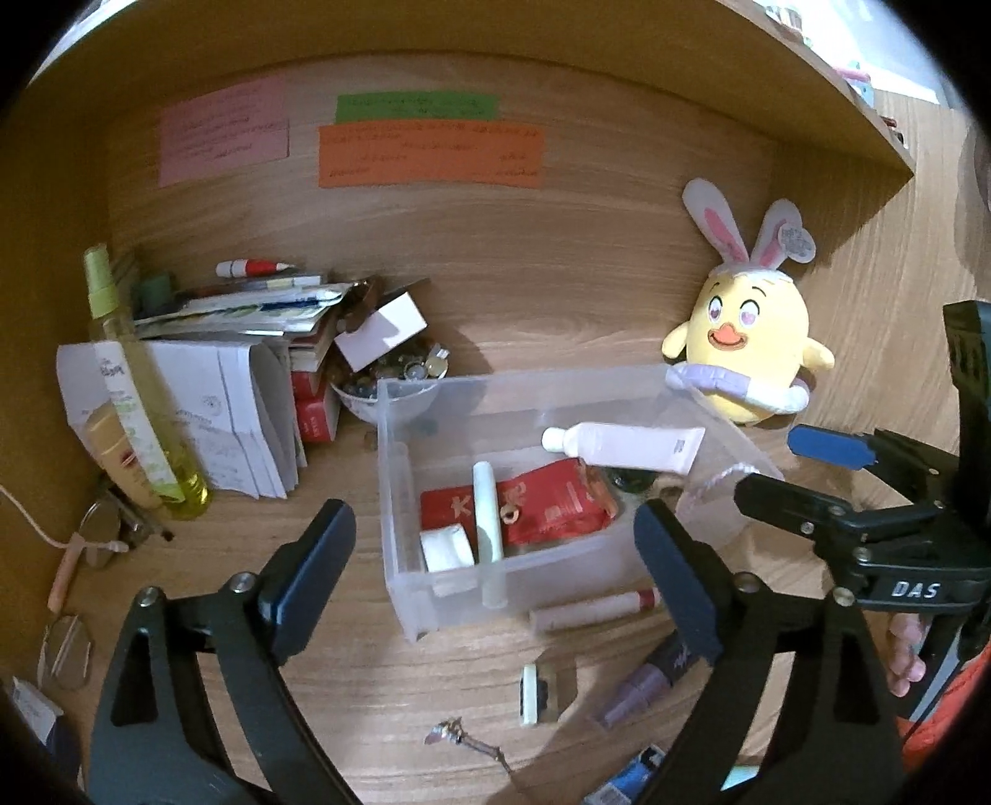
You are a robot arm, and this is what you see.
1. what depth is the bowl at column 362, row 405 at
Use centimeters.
30.0 centimeters
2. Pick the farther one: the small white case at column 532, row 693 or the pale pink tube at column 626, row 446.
the pale pink tube
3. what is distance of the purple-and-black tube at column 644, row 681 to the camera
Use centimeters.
14.8 centimeters
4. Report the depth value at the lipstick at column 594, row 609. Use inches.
7.8 inches
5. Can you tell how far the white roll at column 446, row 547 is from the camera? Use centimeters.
19.9 centimeters
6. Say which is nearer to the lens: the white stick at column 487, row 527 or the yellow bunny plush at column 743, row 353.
the white stick
